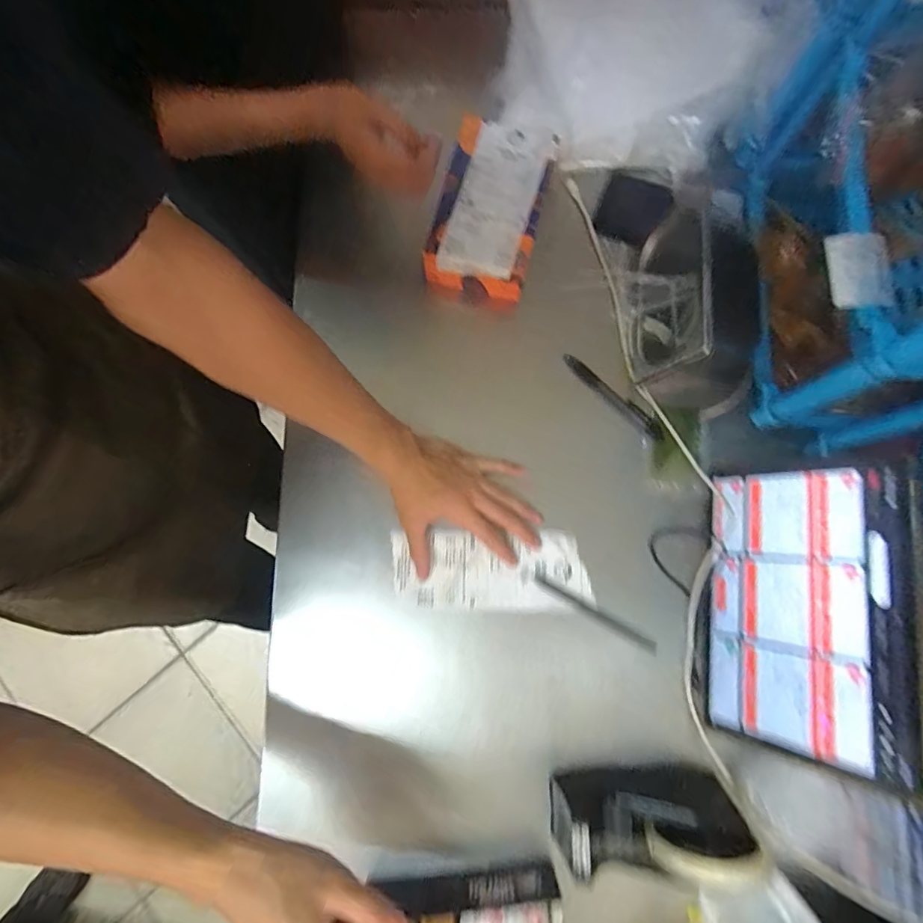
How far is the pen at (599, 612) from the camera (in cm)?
50.2
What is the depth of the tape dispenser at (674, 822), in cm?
41.5
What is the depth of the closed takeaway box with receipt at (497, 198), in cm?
54.5
